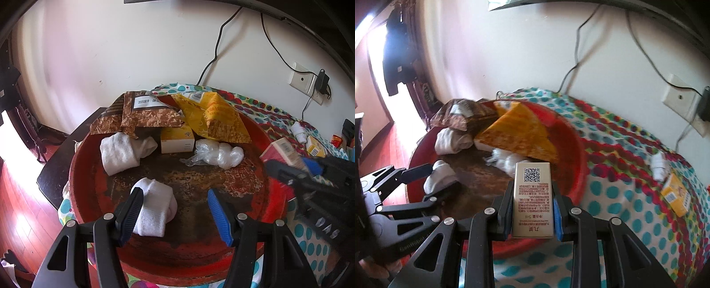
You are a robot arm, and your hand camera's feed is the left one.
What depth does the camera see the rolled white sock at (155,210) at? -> Around 11.5 centimetres.
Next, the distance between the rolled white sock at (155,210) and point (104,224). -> That's roughly 5.9 centimetres.
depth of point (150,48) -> Point (150,48) sits about 35.3 centimetres away.
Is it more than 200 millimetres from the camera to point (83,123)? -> yep
